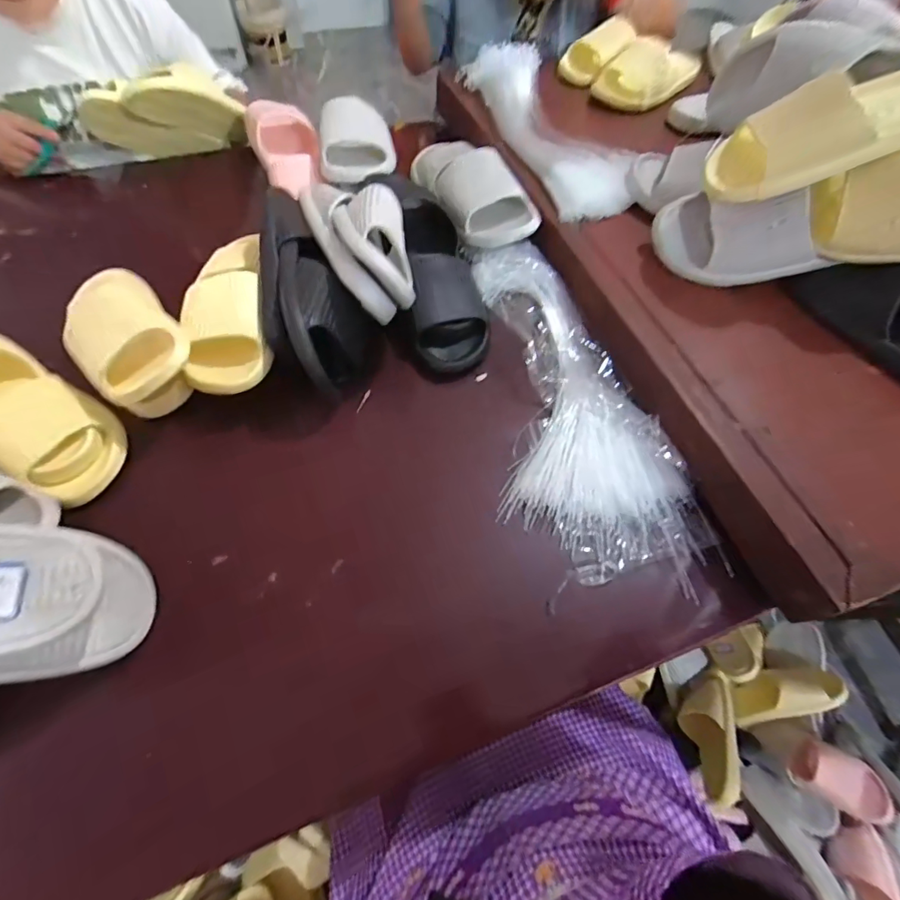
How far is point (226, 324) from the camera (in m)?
0.507
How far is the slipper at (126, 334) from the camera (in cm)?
51.3
